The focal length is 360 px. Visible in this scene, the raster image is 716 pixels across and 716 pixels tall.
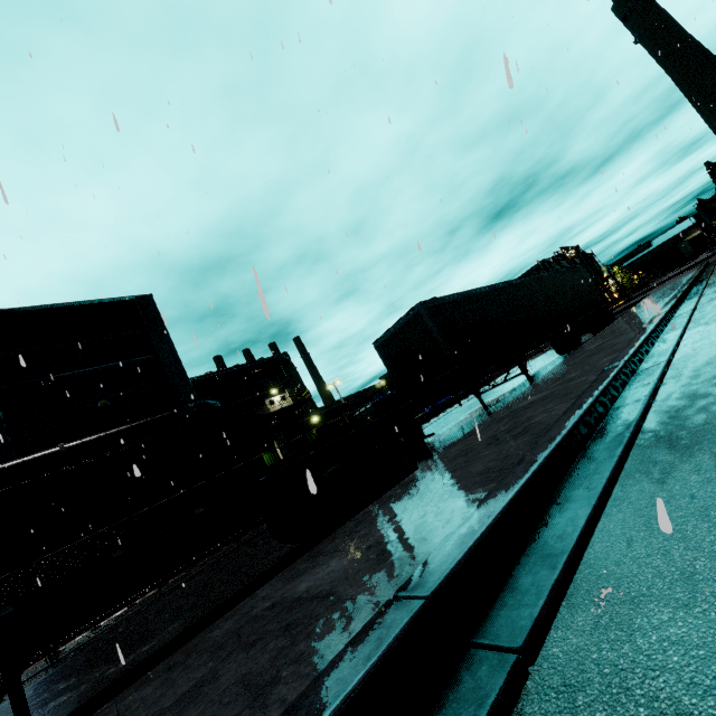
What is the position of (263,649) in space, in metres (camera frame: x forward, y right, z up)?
(2.31, -0.61, -1.88)

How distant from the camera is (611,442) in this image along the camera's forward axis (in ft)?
10.2

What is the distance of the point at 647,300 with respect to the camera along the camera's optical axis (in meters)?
18.0

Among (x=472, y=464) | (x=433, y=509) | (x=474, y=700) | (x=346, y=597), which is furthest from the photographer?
(x=472, y=464)

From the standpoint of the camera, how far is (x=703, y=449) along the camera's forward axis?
7.72 feet

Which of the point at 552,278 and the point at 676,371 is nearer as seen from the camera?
the point at 676,371

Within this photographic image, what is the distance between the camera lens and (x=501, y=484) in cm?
282

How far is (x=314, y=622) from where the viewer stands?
2287 mm

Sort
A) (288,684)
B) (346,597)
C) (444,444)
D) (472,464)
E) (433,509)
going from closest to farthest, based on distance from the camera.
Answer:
(288,684)
(346,597)
(433,509)
(472,464)
(444,444)

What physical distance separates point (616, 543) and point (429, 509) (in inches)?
65.0

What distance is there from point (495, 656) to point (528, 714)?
0.24 meters

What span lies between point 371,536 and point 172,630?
5.54 meters

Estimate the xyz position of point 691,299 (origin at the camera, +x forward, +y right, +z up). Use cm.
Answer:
(1007, 939, 165)

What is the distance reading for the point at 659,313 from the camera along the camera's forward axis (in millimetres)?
8664

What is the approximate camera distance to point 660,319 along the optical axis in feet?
25.2

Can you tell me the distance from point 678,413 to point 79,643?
11721mm

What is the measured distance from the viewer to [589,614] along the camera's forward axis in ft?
5.11

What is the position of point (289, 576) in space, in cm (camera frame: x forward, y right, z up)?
(371, -71, -226)

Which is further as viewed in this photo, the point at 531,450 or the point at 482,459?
the point at 482,459

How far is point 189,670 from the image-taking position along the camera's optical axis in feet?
8.70

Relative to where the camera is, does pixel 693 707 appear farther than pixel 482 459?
No

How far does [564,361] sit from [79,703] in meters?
12.1

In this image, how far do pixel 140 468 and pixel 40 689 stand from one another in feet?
25.9
